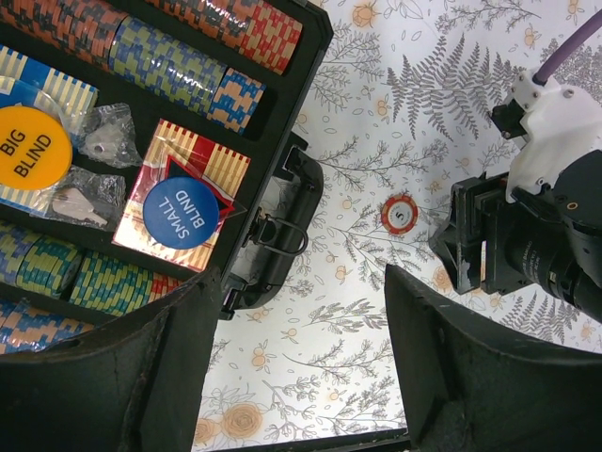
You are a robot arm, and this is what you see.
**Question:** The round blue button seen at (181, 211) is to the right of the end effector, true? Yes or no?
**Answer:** No

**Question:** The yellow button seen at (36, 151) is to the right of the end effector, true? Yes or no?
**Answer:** No

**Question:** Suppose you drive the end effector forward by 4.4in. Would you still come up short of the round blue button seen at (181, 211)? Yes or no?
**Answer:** No

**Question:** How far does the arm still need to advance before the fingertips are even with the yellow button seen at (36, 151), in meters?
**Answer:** Around 0.093m to go.

